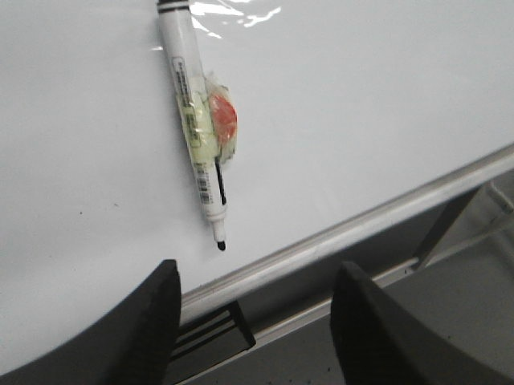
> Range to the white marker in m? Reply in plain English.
Seen from the camera, the white marker lies at a depth of 0.179 metres.
